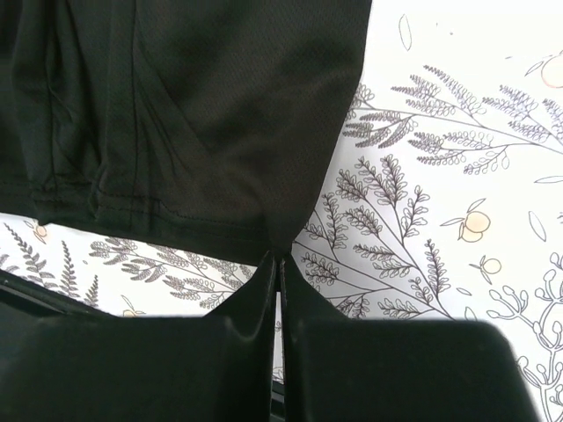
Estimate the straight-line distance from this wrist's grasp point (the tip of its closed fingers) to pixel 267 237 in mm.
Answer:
13

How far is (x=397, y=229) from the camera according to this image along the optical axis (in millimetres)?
149

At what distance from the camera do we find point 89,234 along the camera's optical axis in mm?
194

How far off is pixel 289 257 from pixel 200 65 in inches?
3.50

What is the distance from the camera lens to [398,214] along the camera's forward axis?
147 millimetres

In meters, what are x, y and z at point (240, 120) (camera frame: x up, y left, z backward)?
(0.041, 0.018, -0.148)

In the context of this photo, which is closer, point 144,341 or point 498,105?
point 144,341

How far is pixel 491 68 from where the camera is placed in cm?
12.5

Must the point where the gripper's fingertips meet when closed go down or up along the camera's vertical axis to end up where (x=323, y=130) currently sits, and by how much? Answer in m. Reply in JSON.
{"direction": "up", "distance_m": 0.053}

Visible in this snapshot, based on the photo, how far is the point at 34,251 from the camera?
209 mm

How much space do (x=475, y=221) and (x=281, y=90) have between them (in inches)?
3.75

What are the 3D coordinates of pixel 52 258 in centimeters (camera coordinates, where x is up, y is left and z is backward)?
(-2.7, 13.9, -20.7)

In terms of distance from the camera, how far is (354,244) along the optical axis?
6.14 inches

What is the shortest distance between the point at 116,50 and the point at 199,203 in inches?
2.91

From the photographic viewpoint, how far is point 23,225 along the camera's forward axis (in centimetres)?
20.6

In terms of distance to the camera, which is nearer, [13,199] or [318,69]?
[318,69]

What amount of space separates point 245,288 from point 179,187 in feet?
0.263

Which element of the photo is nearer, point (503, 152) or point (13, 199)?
point (503, 152)

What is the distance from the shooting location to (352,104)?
14.1 centimetres

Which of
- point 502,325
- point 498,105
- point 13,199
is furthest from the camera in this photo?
point 13,199

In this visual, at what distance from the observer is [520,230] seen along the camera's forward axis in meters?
0.137

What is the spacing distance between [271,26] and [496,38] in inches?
3.26

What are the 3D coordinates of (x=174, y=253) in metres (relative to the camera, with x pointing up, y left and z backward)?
(-0.021, 0.057, -0.183)

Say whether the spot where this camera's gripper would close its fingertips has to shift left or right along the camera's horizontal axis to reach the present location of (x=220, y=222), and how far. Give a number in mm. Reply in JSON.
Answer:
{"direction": "left", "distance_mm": 27}

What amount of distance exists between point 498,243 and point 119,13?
0.184 m

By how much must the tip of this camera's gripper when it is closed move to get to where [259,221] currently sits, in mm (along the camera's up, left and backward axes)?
(16, 9, -5)

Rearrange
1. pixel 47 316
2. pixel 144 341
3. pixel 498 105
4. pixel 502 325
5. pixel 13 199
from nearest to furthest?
pixel 144 341, pixel 498 105, pixel 502 325, pixel 13 199, pixel 47 316
